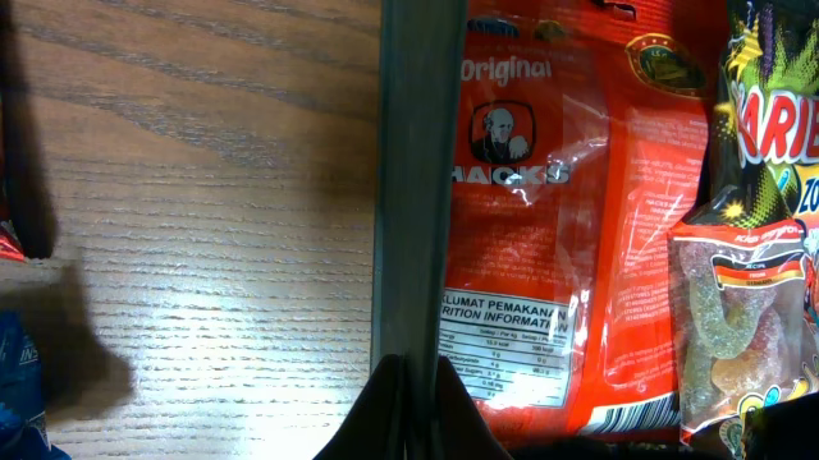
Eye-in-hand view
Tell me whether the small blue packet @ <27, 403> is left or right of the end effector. Left, that's it.
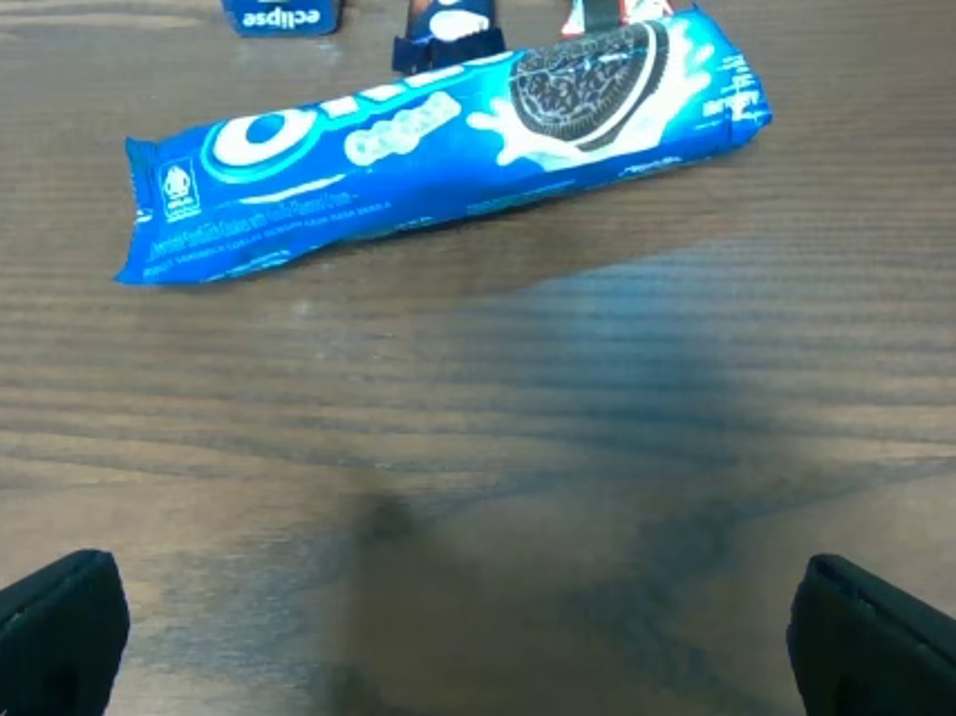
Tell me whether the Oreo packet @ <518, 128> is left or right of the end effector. Right, that's it.
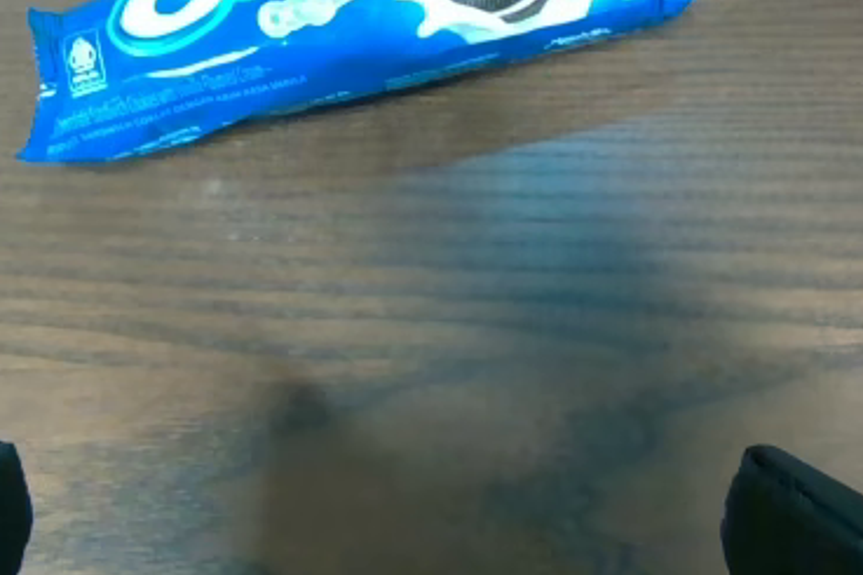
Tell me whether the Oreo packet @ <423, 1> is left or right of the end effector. Right, that's it.
